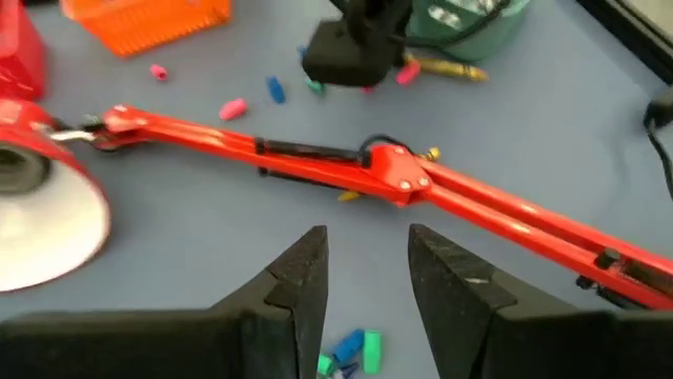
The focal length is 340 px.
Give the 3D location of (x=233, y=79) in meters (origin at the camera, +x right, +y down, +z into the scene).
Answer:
(-0.100, -0.106, 0.335)

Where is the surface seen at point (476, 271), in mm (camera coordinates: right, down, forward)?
(30, 18, 73)

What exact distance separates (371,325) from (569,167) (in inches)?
8.16

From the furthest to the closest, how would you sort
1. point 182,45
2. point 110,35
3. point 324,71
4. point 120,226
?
point 182,45
point 110,35
point 120,226
point 324,71

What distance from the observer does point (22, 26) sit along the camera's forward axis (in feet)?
1.026

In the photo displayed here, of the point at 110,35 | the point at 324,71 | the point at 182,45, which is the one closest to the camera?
the point at 324,71

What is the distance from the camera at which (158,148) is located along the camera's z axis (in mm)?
295

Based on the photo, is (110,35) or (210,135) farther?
(110,35)

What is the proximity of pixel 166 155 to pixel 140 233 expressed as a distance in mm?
71

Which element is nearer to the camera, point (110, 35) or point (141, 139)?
point (141, 139)

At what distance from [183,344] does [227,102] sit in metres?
0.312

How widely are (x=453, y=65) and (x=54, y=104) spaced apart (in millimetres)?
385

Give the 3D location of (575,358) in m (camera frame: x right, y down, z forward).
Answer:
(0.029, 0.020, 0.041)

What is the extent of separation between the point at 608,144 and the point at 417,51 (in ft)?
0.625

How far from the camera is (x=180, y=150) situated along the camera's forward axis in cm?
29.4

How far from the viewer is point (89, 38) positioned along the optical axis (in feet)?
1.215

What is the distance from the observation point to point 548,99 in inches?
12.35

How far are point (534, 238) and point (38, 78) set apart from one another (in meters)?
0.434

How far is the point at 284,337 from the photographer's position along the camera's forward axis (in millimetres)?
56

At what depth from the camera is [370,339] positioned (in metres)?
0.210

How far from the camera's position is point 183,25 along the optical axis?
35.6cm

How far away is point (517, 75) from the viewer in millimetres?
329

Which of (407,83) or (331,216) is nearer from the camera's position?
(331,216)
